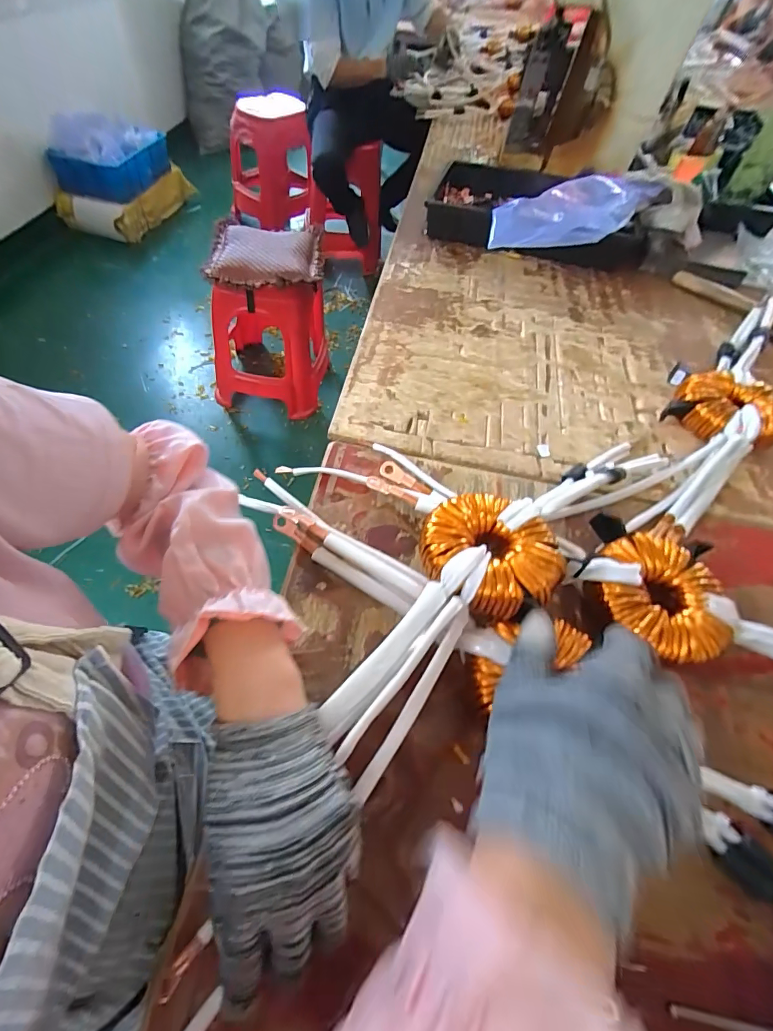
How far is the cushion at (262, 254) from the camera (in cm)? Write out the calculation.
Endpoints: (209, 254), (323, 263)
Physical size: about 33.1 cm
Size in the image = sqrt((323 - 209)^2 + (263 - 254)^2) = 114 px
Focal length: about 430 px
Distance from the camera = focal length * physical size / size in the image = 430 * 33.1 / 114 = 124.9 cm
